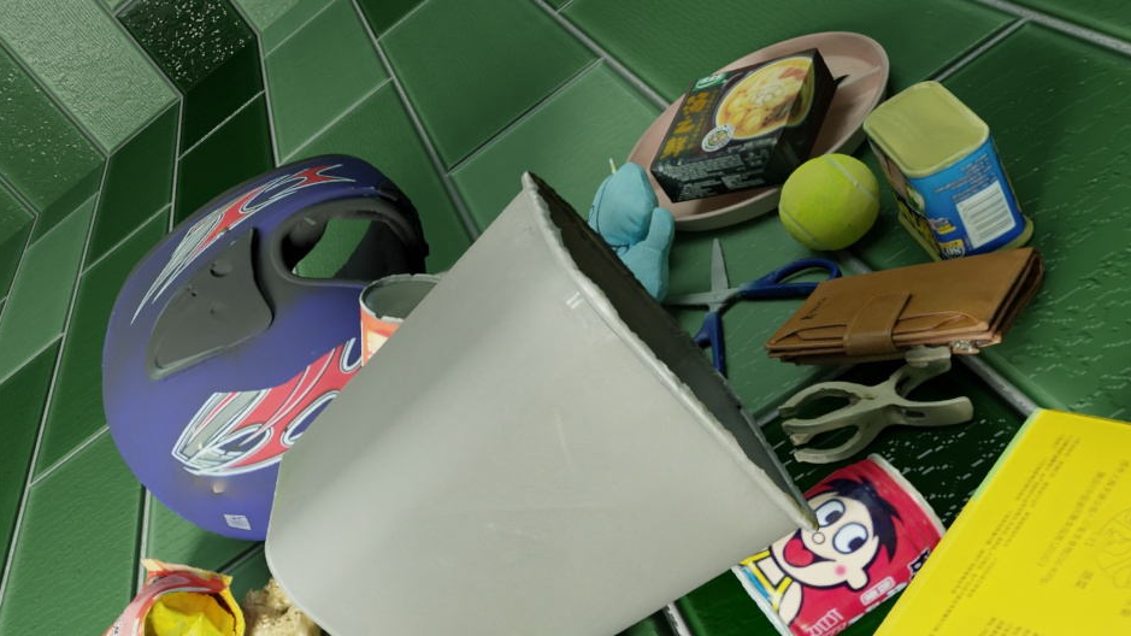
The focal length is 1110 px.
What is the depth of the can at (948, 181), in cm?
69.7
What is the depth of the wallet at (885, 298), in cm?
66.2
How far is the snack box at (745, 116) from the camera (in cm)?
86.6
